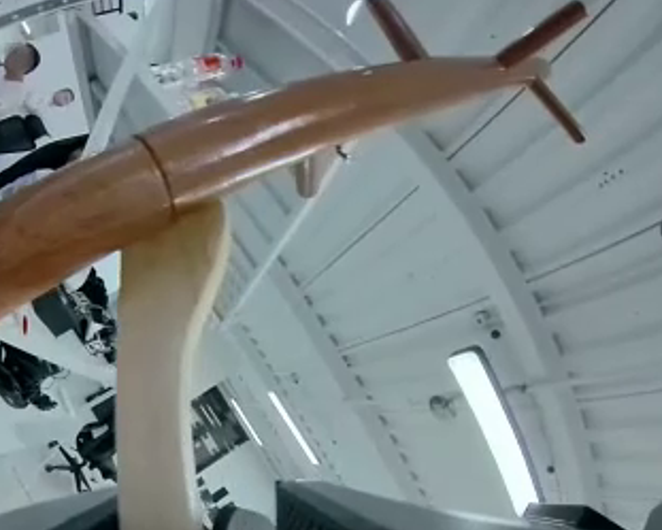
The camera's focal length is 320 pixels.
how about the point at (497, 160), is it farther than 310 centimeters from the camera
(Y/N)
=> N
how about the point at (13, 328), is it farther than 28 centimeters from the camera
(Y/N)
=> Y
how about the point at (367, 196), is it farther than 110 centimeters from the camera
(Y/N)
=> Y
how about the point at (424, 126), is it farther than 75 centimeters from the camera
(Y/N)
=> Y
